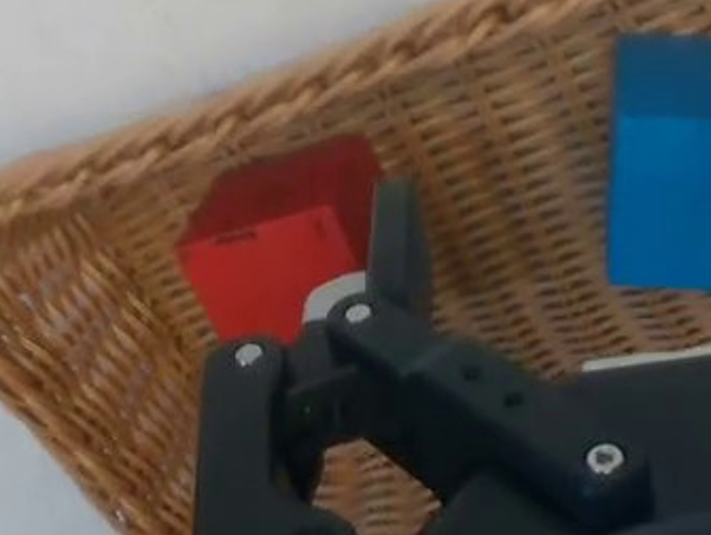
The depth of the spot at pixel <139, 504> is 437 mm.
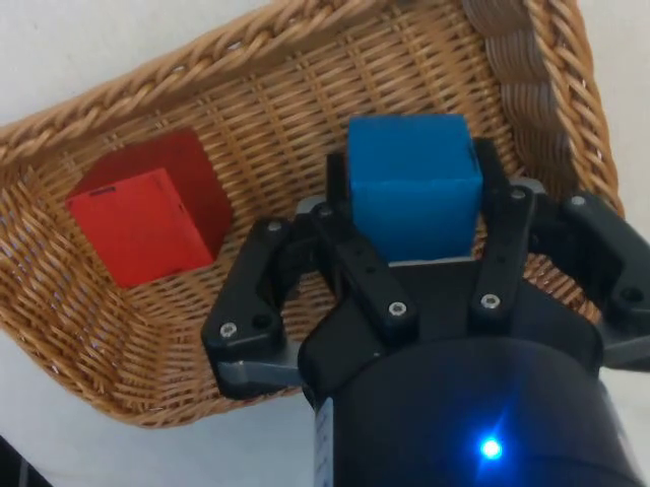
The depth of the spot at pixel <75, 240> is 343 mm.
